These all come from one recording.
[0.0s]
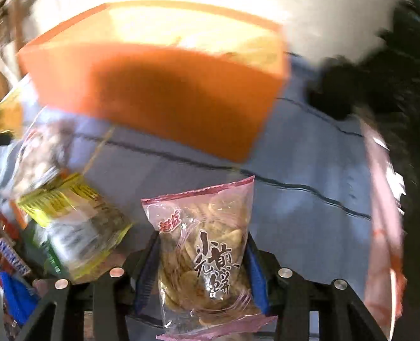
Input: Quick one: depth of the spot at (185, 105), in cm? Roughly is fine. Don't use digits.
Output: Sixteen centimetres
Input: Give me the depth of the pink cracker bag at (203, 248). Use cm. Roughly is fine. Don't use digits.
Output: Nine centimetres
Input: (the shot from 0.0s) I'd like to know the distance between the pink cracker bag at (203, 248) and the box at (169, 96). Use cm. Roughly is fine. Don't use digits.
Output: Twelve centimetres
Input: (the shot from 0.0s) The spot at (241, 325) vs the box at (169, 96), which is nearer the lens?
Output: The spot at (241, 325)
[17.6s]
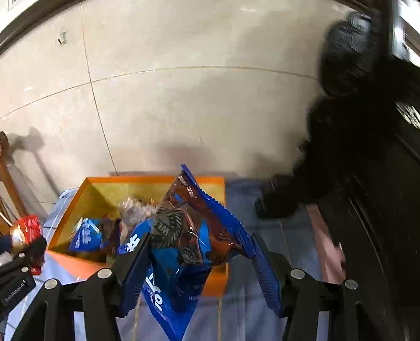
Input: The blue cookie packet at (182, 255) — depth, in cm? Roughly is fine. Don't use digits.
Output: Ten centimetres
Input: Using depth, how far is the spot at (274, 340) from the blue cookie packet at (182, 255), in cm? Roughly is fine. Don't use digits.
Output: Thirty centimetres
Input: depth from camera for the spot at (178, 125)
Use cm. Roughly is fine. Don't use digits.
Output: Forty-three centimetres
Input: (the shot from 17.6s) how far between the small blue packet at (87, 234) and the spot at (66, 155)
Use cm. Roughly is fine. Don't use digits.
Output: Thirty-one centimetres
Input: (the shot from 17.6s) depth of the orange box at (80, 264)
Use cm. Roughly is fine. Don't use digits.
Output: Twenty-six centimetres
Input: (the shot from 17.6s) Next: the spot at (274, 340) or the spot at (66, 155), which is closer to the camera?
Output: The spot at (274, 340)
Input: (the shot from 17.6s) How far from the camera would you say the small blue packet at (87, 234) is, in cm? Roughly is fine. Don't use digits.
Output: Twenty-nine centimetres
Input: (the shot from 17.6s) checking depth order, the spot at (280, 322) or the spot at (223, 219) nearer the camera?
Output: The spot at (223, 219)
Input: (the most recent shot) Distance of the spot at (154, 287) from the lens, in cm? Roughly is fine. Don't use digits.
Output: Ten centimetres
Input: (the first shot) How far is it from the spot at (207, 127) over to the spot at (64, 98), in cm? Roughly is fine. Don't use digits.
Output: Eighteen centimetres
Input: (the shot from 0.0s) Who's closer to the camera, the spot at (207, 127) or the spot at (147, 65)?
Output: The spot at (147, 65)
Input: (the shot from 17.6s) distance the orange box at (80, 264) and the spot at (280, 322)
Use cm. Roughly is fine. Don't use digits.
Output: Thirty-seven centimetres
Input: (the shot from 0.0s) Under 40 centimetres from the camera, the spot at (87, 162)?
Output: Yes
